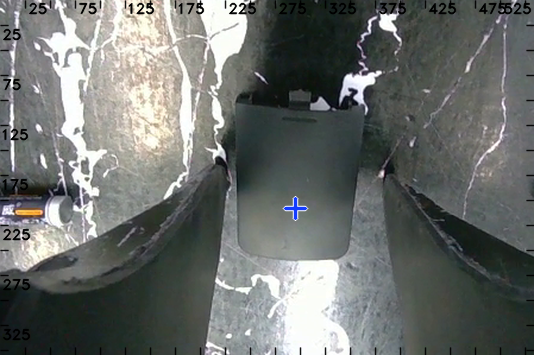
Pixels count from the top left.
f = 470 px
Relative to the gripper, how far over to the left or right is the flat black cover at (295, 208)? Something like 0.3 cm to the left.
